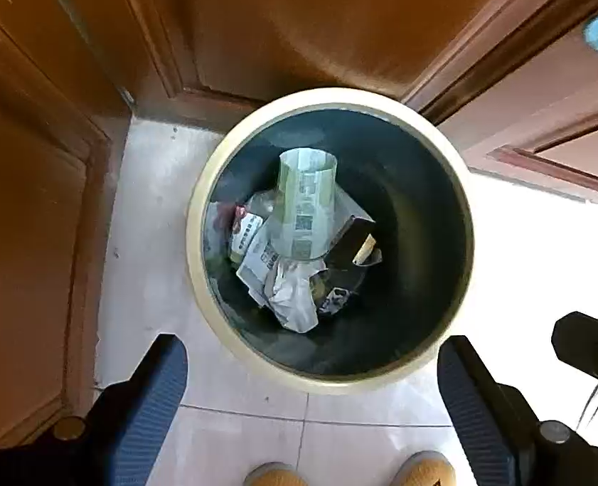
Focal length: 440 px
Quick one: how much further out is the pale green printed paper cup located at (x=306, y=205) than the round trash bin located at (x=195, y=233) in mm? A rough figure will do. approx. 117 millimeters
What's the z-distance of pixel (x=439, y=294) from the camera in mm? A rough figure will do. approx. 387 millimeters
Is the camera more than 800 millimeters away from pixel (x=276, y=346)? Reply YES or NO. NO
Estimate depth: pixel (x=463, y=194). I need it in mm. A rough figure will do. approx. 351 millimeters
Which is closest to the camera between pixel (x=395, y=128) and pixel (x=126, y=420)? pixel (x=126, y=420)
